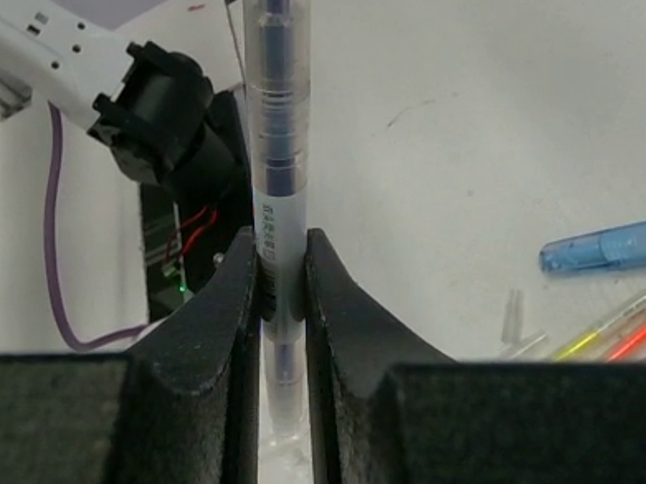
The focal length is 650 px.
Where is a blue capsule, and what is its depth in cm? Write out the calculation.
Position in the image: (615, 245)
Edge pixels: (614, 228), (619, 270)
Size in the image = sqrt((619 - 614)^2 + (270 - 228)^2) = 42 px
True size: about 2.5 cm
Distance from the camera = focal length * true size / size in the image = 650 * 2.5 / 42 = 38.7 cm
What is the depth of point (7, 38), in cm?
41.9
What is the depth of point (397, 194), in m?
0.490
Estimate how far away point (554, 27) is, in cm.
51.0
